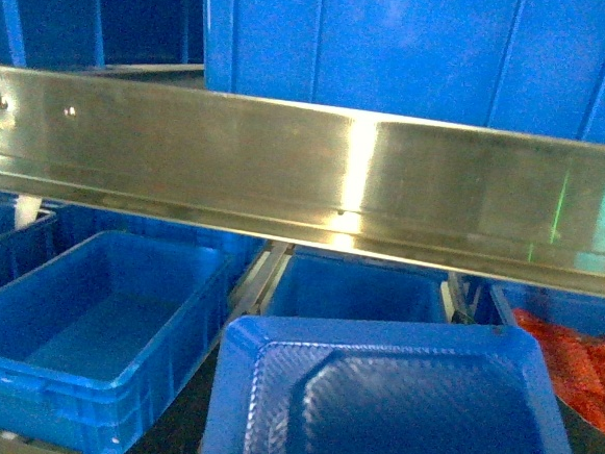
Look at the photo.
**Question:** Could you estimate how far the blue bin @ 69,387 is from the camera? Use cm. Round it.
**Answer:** around 54 cm

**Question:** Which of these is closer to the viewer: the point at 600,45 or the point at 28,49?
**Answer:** the point at 600,45

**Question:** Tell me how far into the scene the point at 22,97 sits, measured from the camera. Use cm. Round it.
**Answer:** around 31 cm

